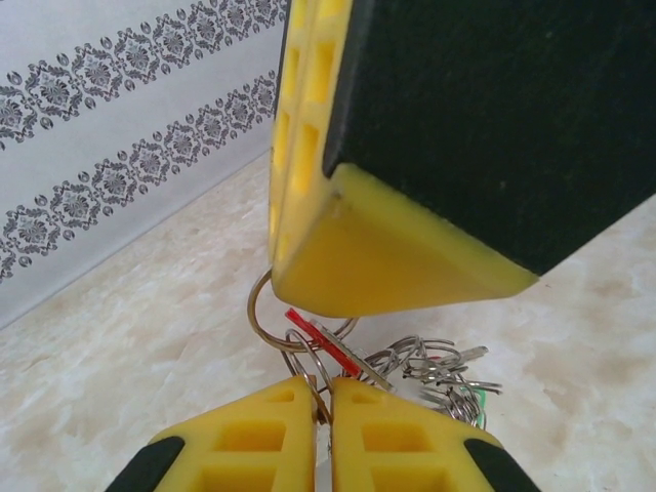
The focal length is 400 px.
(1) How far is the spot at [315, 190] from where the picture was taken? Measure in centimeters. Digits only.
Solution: 5.0
